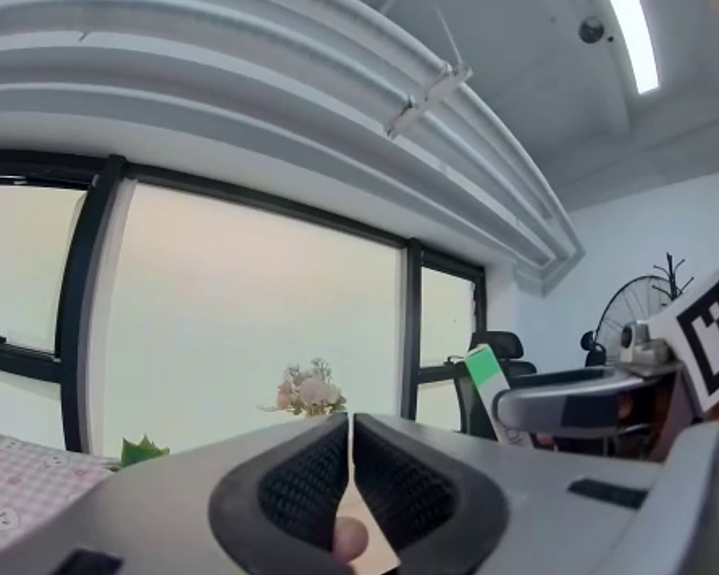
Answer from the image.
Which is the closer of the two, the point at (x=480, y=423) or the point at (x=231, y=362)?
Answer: The point at (x=231, y=362), I think.
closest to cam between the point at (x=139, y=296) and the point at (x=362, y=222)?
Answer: The point at (x=139, y=296), by the look of it.
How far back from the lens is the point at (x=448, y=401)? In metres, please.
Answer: Approximately 1.66 metres.
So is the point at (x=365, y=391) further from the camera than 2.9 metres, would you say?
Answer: no
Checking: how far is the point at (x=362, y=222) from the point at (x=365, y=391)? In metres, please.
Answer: Close to 1.00 metres.
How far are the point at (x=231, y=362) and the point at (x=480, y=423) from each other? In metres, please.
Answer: I'd say 1.36 metres.
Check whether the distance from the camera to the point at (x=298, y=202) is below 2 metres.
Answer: yes
